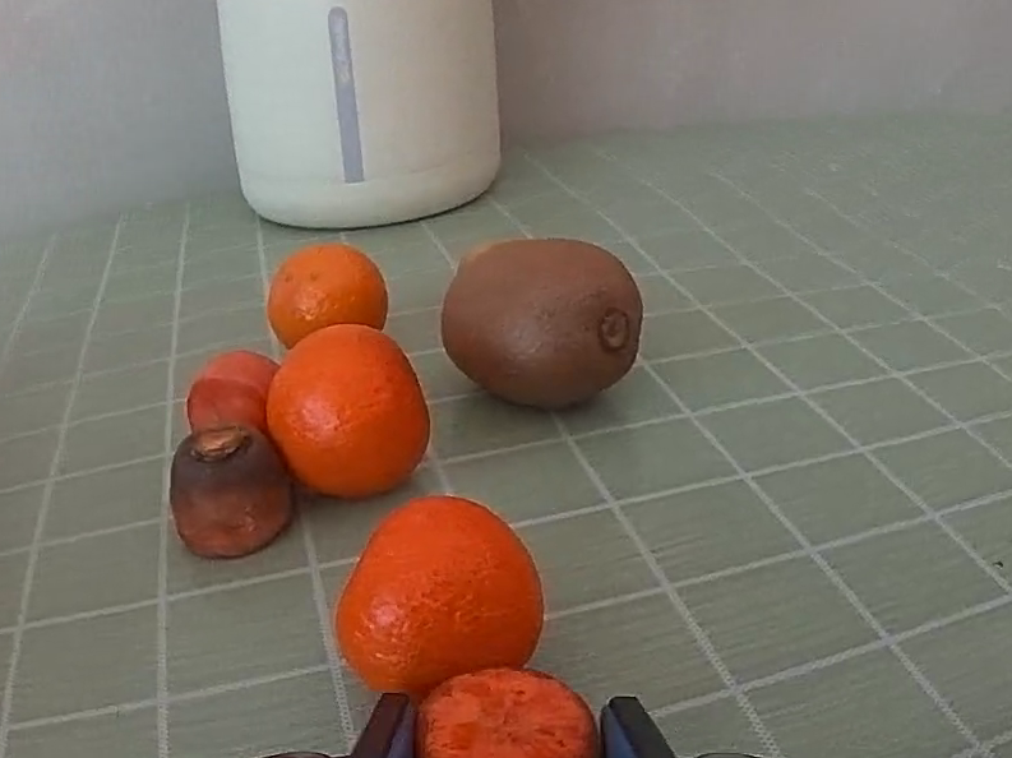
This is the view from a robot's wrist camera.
If the lens is focused on the orange-red fruit at [444, 597], should I tell the photographer to turn the focus nearer or farther to sharpen the small dark brown fruit at [536, 314]? Answer: Farther
If the small dark brown fruit at [536, 314] and the orange-red fruit at [444, 597] were towed in a line straight toward the camera, would the small dark brown fruit at [536, 314] be in front? Answer: No
If the picture loses rows of pixels from its bottom, does the small dark brown fruit at [536, 314] outlast the orange-red fruit at [444, 597]? Answer: Yes
